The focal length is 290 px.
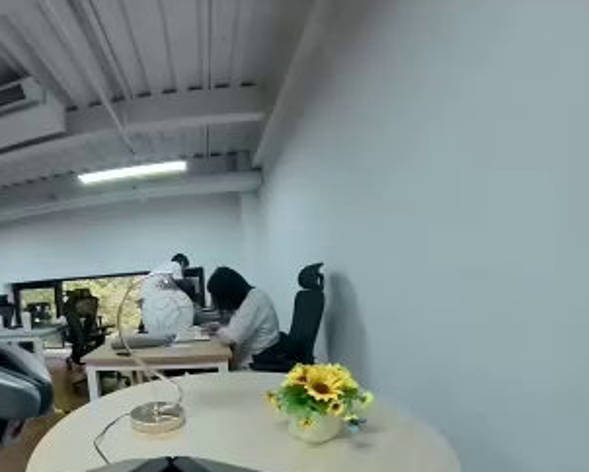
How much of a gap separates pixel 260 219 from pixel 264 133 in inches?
38.22

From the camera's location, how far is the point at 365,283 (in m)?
1.369

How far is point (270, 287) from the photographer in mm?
2827

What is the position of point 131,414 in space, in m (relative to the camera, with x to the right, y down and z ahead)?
(-0.349, 0.399, 0.509)

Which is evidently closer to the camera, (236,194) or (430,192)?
(430,192)

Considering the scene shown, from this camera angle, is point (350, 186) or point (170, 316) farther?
point (350, 186)

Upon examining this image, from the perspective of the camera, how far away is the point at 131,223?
290.8cm

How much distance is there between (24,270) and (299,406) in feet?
11.828

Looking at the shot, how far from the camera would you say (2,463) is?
73.6cm

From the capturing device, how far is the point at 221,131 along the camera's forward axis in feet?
9.001

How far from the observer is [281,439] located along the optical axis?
51.9cm

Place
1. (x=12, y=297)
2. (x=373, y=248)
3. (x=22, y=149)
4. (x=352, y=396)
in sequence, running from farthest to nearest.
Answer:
(x=12, y=297) > (x=22, y=149) > (x=373, y=248) > (x=352, y=396)

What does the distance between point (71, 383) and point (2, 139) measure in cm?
226.3

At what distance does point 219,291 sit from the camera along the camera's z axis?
1473 millimetres

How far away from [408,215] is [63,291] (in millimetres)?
3503

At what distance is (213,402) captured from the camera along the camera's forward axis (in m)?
0.681

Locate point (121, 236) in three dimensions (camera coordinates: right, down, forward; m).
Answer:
(-1.825, -0.066, 2.858)

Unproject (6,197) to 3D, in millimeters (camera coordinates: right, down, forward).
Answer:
(-3046, -658, 2316)

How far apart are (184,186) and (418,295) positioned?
7.732 ft

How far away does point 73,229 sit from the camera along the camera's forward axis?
2.693 metres

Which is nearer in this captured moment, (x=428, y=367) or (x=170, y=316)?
(x=170, y=316)

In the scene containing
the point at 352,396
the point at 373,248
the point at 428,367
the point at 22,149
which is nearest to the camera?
the point at 352,396

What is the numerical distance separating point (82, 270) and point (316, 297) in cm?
266.3
